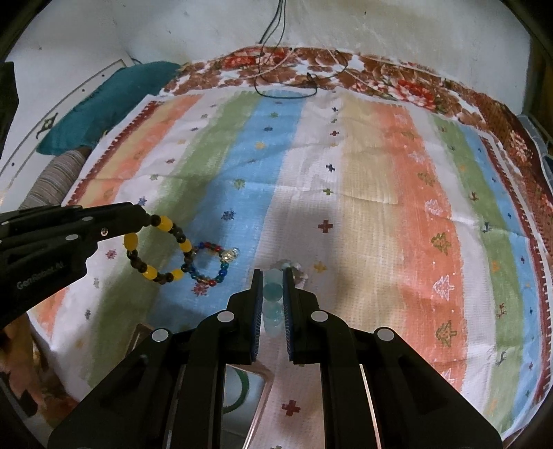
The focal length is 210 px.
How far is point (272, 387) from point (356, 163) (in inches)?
14.11

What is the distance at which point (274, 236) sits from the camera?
281mm

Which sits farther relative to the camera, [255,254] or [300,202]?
[300,202]

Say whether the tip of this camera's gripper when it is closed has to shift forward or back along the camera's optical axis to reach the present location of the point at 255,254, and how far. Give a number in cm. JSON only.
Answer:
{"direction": "forward", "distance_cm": 14.2}

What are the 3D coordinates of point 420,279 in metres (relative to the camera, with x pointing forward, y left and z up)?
(0.229, -0.192, -0.071)

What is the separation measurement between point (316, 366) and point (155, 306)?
0.21 metres

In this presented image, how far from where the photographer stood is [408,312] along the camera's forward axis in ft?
0.68

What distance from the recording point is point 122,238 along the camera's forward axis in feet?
0.97

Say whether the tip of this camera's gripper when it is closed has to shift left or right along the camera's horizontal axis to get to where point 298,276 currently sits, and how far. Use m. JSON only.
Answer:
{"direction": "right", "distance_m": 0.026}

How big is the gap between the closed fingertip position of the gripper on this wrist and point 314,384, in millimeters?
144

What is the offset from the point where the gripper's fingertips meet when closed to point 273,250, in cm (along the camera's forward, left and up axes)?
(14.2, 0.3, 0.5)

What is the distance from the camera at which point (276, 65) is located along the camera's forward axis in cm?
63.1

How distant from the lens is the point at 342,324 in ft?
0.24

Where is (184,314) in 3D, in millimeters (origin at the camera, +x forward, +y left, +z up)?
(232, 114, -111)

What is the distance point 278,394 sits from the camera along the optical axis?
172mm

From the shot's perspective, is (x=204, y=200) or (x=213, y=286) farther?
(x=204, y=200)

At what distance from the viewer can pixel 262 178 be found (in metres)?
0.34

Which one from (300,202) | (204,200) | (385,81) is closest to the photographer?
(300,202)

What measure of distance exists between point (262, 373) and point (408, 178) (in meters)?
0.37

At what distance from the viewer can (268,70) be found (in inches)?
24.28

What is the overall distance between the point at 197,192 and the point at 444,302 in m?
0.42

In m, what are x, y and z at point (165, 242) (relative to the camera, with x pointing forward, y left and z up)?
(0.289, 0.166, -0.025)

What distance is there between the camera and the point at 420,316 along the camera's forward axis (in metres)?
0.20

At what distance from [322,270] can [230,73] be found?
2.522 feet

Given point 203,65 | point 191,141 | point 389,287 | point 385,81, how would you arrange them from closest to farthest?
point 389,287
point 191,141
point 385,81
point 203,65

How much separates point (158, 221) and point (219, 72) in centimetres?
80.2

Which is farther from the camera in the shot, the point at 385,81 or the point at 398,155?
the point at 385,81
